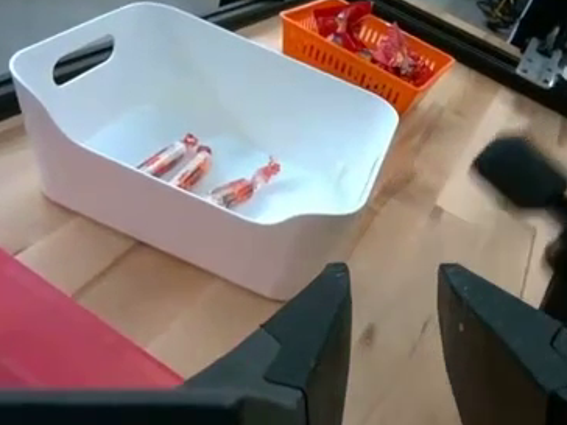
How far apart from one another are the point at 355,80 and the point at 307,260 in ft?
0.79

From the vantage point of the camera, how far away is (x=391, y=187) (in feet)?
1.33

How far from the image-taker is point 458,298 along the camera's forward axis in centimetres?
8.7

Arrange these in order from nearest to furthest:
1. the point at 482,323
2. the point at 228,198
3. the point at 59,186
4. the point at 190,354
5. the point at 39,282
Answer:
the point at 482,323 < the point at 39,282 < the point at 190,354 < the point at 59,186 < the point at 228,198

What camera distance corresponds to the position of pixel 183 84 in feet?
1.25

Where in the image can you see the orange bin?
(313, 30)

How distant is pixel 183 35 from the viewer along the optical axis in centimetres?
36.3

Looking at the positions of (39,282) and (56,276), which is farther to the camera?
(56,276)

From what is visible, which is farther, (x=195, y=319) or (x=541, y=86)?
(x=541, y=86)

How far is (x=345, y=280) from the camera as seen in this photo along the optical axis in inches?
3.78

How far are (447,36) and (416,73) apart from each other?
0.23m

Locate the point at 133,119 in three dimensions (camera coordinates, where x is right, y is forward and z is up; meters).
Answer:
(-0.106, 0.377, 0.068)

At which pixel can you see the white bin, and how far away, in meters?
(97, 122), 0.352 meters

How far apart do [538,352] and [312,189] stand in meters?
0.31

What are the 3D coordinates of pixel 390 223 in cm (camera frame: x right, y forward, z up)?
(8.1, 37.5, -0.8)

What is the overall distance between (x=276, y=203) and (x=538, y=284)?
20.7cm

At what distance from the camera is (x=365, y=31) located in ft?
1.75

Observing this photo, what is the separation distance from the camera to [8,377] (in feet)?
0.79

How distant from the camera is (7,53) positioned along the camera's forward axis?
6.314 feet
